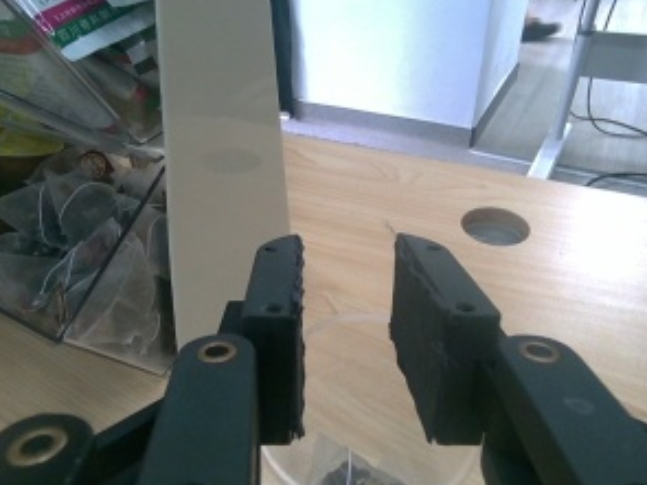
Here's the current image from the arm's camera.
Relative to the camera, pixel <196, 222> sits at a depth of 24.2 cm.
Relative to the camera, pixel <277, 393> sits at a depth of 8.0 cm.
Relative to the camera, pixel <599, 108> sits at a depth of 190.4 cm.
Relative to the camera, pixel <119, 31> sits at a depth of 18.6 cm.
Relative to the camera, pixel <42, 345> sits at a depth of 29.1 cm.
Relative to the camera, pixel <303, 115> sits at a depth of 203.1 cm.
